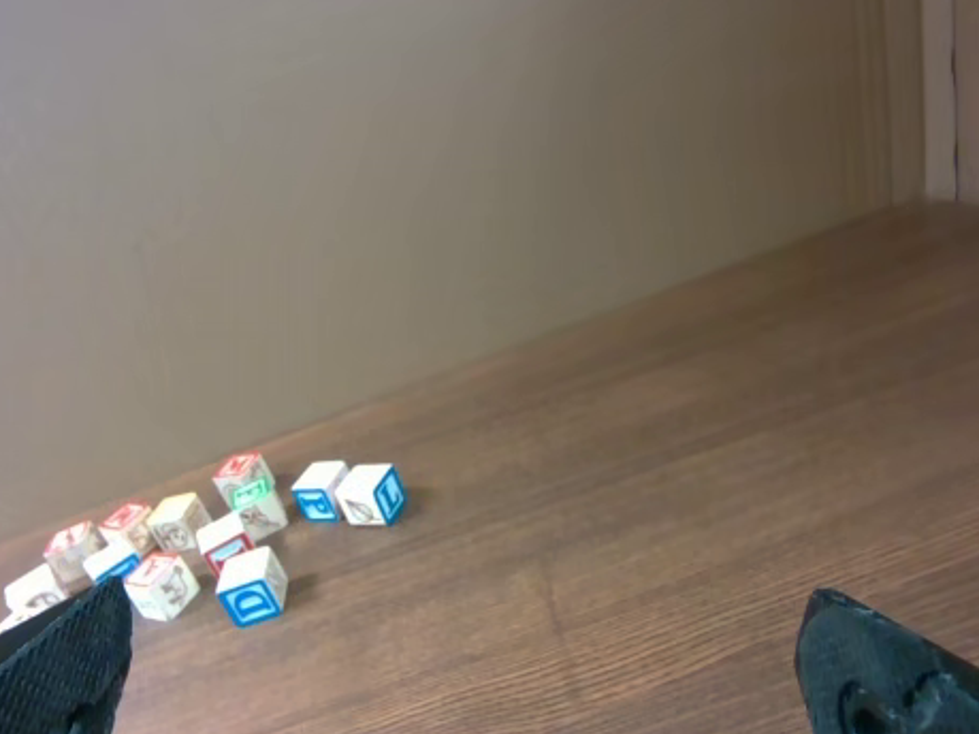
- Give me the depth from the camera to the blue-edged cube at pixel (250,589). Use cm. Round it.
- 40cm.
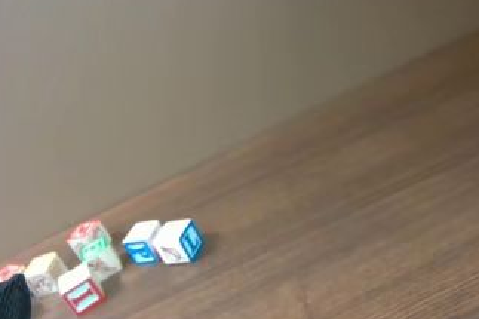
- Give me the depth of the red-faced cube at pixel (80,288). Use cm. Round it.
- 44cm.
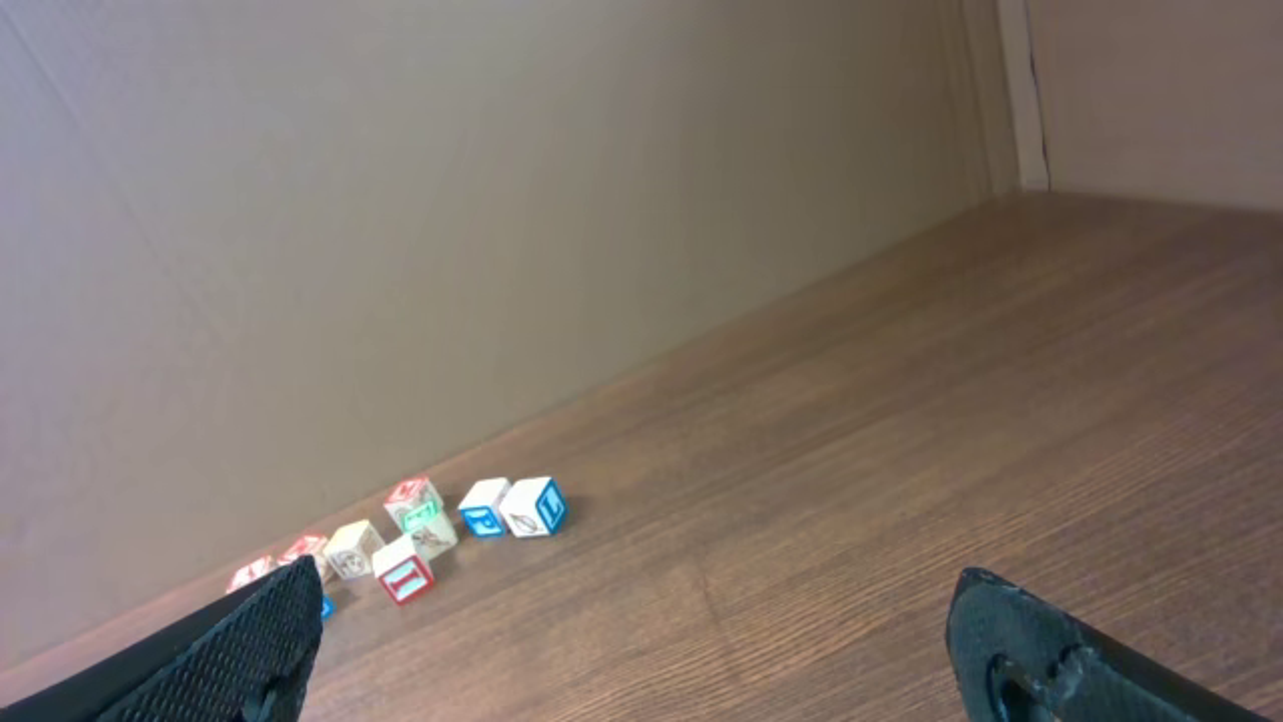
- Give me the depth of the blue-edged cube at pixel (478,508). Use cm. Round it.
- 47cm.
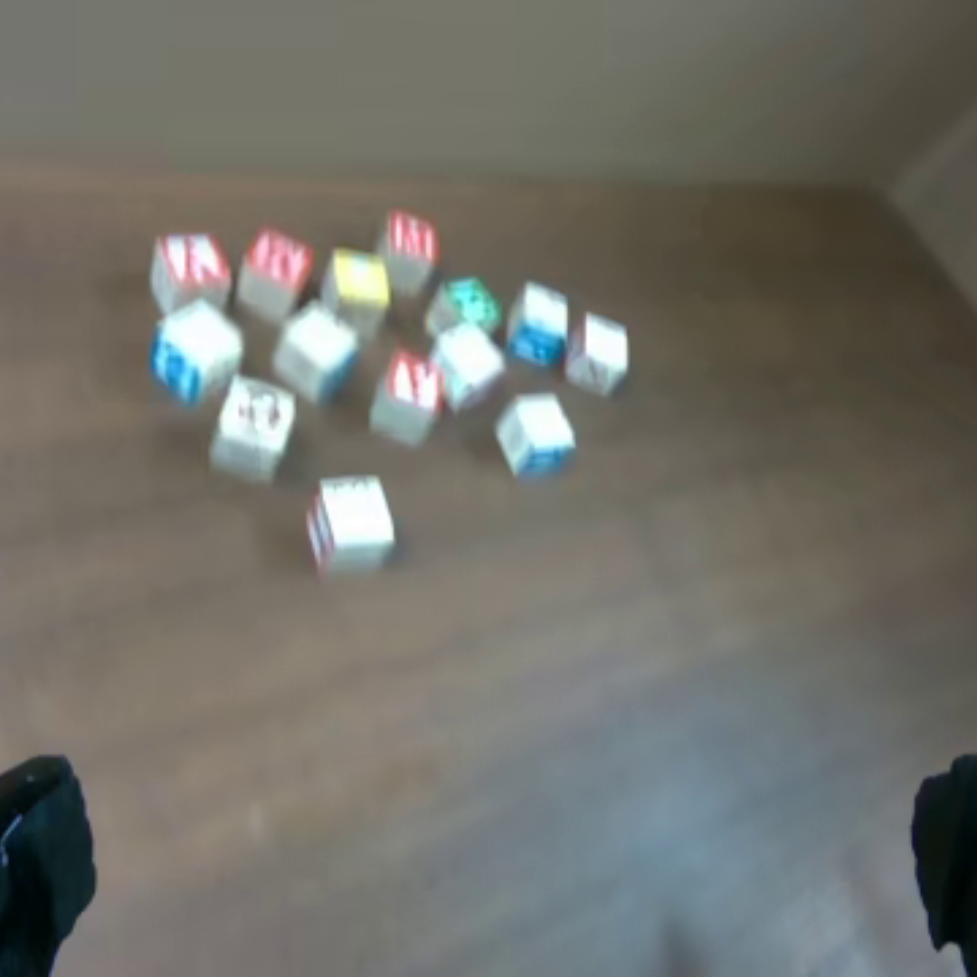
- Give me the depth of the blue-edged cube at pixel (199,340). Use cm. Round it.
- 42cm.
